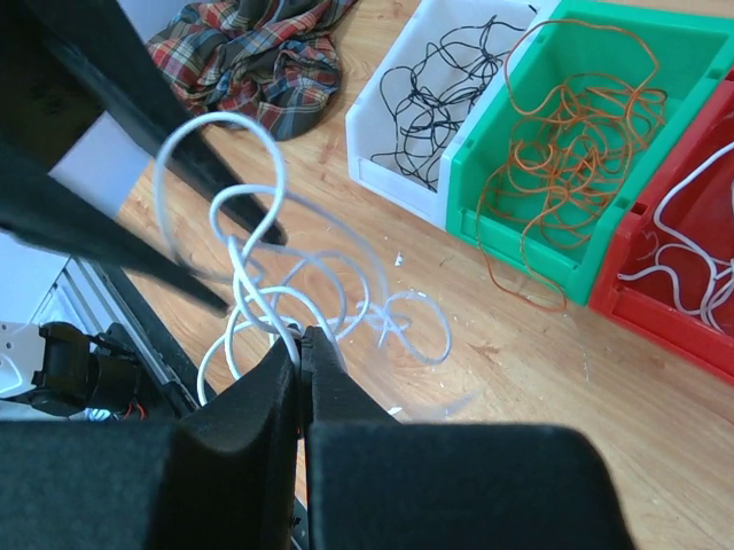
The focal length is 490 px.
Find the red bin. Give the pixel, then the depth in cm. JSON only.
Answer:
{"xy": [648, 308], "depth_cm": 30.6}

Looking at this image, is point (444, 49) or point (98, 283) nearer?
point (444, 49)

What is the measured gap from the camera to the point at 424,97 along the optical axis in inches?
17.62

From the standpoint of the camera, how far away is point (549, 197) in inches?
15.51

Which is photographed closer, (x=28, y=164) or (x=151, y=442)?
(x=151, y=442)

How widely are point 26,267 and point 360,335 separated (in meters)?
0.60

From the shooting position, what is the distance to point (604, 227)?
301 mm

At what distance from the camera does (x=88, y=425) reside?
33 millimetres

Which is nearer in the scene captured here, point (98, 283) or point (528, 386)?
point (528, 386)

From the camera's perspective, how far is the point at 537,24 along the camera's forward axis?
0.36m

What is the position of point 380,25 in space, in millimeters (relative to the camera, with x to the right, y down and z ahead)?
(14, -286, 563)

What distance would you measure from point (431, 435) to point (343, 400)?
55 mm

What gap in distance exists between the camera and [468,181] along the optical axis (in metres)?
0.37

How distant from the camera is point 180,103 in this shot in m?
0.12

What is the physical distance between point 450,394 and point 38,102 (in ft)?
1.11

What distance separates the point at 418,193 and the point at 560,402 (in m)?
0.19

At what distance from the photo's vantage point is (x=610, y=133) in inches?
15.24

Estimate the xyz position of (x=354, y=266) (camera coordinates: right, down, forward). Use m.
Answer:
(-0.012, -0.008, 0.466)
